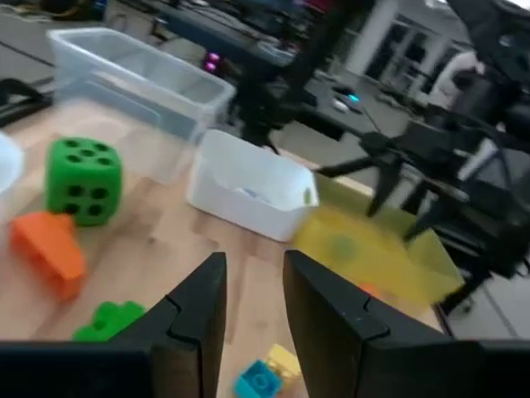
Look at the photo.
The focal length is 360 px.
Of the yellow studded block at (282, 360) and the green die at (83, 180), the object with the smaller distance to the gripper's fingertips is the yellow studded block.
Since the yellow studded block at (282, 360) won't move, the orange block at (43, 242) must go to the right in the image to meet it.
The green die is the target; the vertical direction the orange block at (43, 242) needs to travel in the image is up.
